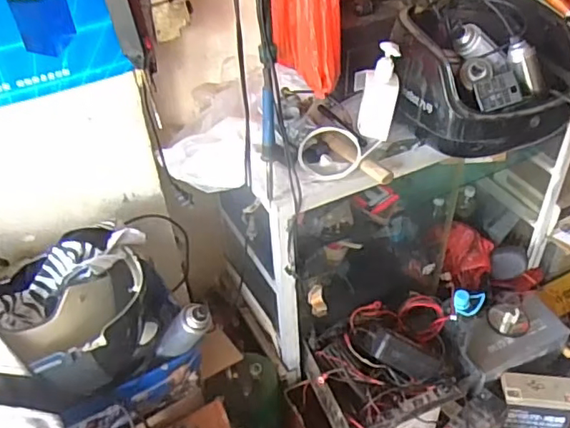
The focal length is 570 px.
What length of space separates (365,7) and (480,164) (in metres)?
0.551

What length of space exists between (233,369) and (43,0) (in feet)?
2.385

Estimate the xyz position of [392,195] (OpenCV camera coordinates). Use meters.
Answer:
(0.232, -0.039, 1.198)

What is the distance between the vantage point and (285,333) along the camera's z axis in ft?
3.822

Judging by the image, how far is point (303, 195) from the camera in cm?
96.1

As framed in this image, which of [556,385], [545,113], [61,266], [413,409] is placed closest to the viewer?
[61,266]

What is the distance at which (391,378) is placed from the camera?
1166mm

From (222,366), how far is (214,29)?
651 millimetres

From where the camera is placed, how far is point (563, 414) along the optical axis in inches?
50.79

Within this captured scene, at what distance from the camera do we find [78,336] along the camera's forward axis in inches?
31.67

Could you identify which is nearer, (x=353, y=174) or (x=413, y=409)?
(x=353, y=174)

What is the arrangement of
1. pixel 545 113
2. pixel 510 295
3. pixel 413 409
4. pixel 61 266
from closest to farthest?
pixel 61 266 → pixel 545 113 → pixel 413 409 → pixel 510 295

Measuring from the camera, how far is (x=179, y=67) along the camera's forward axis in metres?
1.071

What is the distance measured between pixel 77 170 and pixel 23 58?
23.2 cm

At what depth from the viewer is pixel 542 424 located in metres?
1.307

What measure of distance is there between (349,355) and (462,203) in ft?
2.285

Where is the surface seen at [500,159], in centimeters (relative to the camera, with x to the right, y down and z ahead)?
(53.4, -13.4, 135.5)

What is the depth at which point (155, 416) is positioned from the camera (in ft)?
3.448

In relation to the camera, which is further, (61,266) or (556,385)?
(556,385)

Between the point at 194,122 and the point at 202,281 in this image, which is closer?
the point at 194,122

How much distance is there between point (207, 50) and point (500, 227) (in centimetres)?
143.1

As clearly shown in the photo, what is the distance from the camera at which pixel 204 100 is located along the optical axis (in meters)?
1.118

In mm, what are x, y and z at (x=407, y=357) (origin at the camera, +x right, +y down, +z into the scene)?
(247, 289, 1126)
